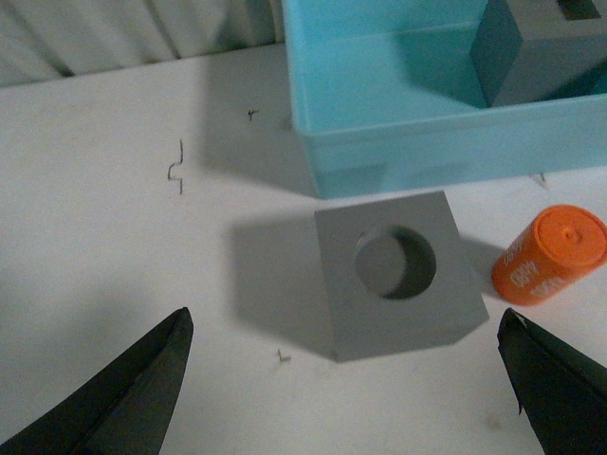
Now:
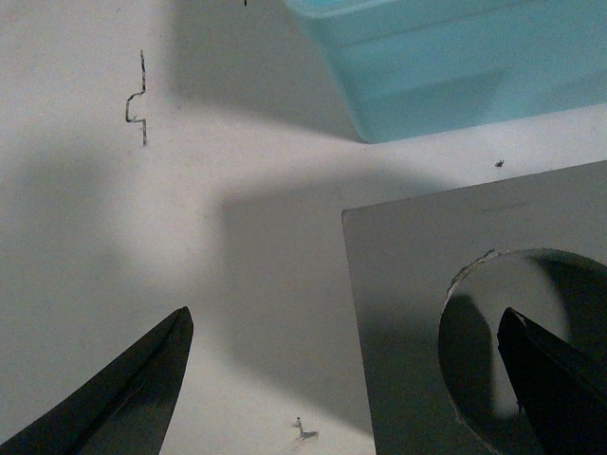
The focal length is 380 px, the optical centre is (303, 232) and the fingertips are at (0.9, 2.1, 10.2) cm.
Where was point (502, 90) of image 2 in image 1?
[386, 174]
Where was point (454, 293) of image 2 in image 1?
[361, 244]
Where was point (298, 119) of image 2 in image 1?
[282, 184]
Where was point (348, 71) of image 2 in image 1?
[315, 159]
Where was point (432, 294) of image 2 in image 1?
[351, 241]
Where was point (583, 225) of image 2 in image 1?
[412, 216]
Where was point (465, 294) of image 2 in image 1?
[366, 247]
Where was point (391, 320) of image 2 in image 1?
[335, 251]
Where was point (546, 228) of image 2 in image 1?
[395, 219]
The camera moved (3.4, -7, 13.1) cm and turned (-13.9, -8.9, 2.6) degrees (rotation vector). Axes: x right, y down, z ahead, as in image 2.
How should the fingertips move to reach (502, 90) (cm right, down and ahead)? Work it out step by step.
In image 1: (386, 174)
Lens distortion: small
Without the rotation = (386, 174) rotated by (13.9, 8.9, -2.6) degrees = (454, 62)
Parallax in x = 454 - 502 = -48 px
Pixels from centre = 454 - 303 = 151 px
Depth = (focal length × move right - pixels from centre × move ahead) / parallax = (380 × 3.4 - 151 × 13.1) / (-48) = (1292 - 1978.1) / (-48) = -686.1 / (-48) = 14.3 cm
Right of the camera = (x - centre x) × depth / focal length = (502 - 303) × 14.3 / 380 = 7.5 cm
Down from the camera = (y - centre y) × depth / focal length = (90 - 232) × 14.3 / 380 = -5.3 cm
From the fingertips = (right, down, depth) - fingertips = (7.5, -5.3, 14.3) - (0.9, 2.1, 10.2) = (6.6, -7.4, 4.1) cm
Would the fingertips close on that exact spot? no
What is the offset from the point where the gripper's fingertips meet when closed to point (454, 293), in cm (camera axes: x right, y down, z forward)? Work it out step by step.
In image 1: (361, 244)
Lens distortion: small
Without the rotation = (361, 244) rotated by (13.9, 8.9, -2.6) degrees = (424, 145)
Parallax in y = 145 - 293 = -148 px
Pixels from centre = 145 - 232 = -87 px
Depth = (focal length × move down - pixels from centre × move ahead) / parallax = (380 × (-7) - (-87) × 13.1) / (-148) = (-2660 - (-1139.7)) / (-148) = -1520.3 / (-148) = 10.3 cm
Right of the camera = (x - centre x) × depth / focal length = (454 - 303) × 10.3 / 380 = 4.1 cm
Down from the camera = (y - centre y) × depth / focal length = (293 - 232) × 10.3 / 380 = 1.7 cm
From the fingertips = (right, down, depth) - fingertips = (4.1, 1.7, 10.3) - (0.9, 2.1, 10.2) = (3.2, -0.4, 0.1) cm
Would the fingertips close on that exact spot? maybe
